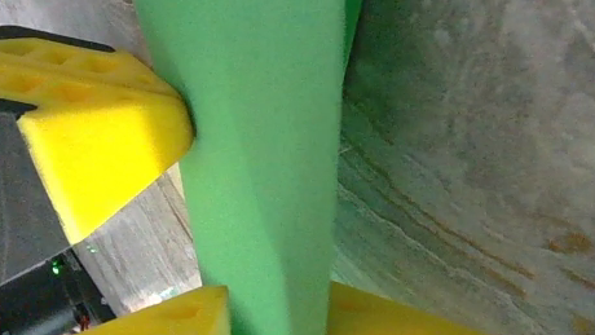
1. my fingertips and the green paper at x=243, y=10, less than 10 centimeters apart? (yes/no)
yes
